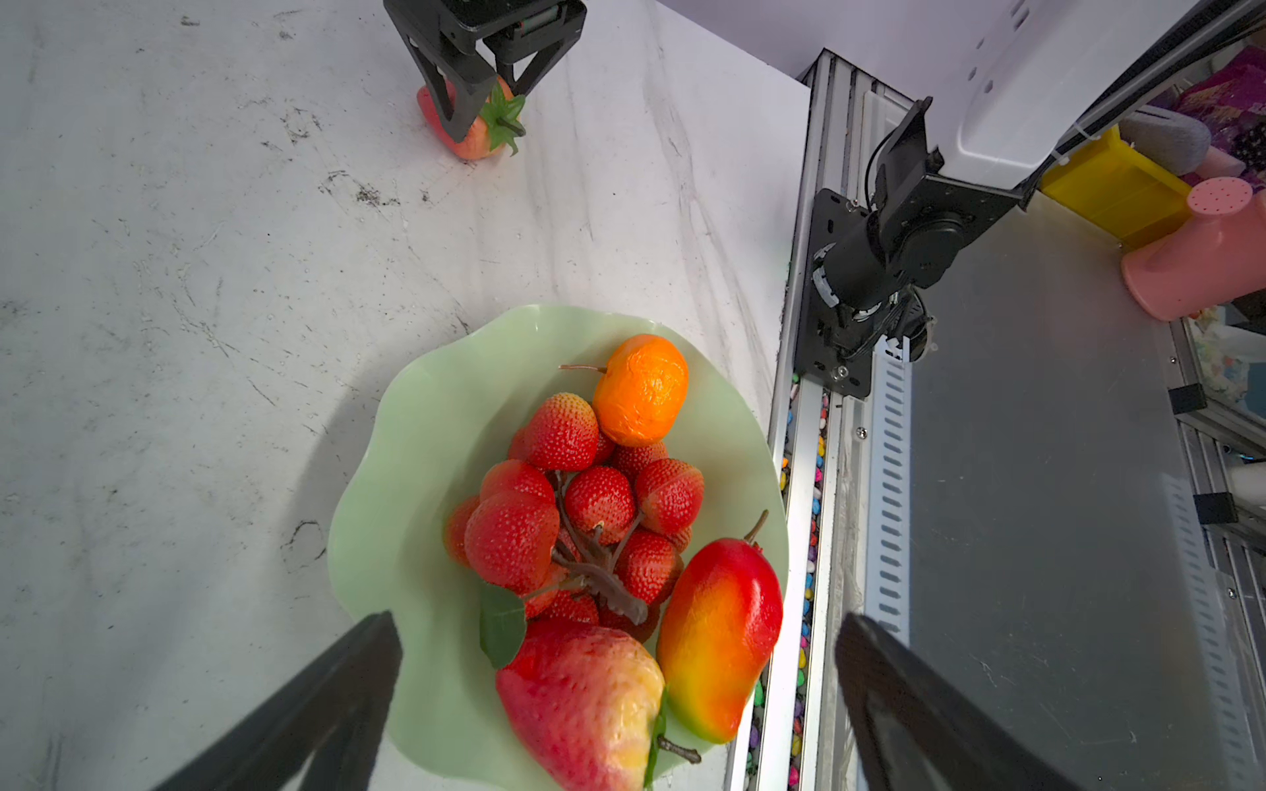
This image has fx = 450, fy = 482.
The physical width of the mango comes out to 0.050 metres.
Comparing how far the yellow box and the mango are from the camera, the farther is the yellow box.
Going straight from the yellow box at (1110, 184) to the strawberry at (465, 130) covers 0.771 metres.
Comparing the pale green fruit bowl with the strawberry, the nearer to the camera is the pale green fruit bowl.
